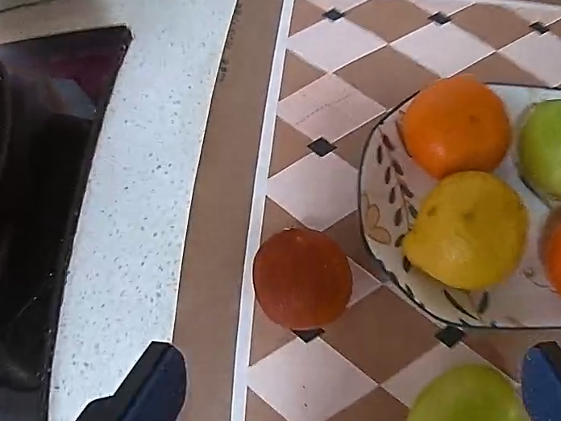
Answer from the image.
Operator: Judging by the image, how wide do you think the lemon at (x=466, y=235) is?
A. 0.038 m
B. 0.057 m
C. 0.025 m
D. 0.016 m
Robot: B
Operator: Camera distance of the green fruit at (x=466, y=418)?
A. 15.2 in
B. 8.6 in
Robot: B
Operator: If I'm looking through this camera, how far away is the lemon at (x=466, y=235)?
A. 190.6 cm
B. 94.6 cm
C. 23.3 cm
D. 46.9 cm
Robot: C
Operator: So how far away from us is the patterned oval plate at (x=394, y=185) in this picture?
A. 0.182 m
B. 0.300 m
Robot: B
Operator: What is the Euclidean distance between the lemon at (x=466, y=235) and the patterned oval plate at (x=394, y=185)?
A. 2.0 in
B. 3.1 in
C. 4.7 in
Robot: B
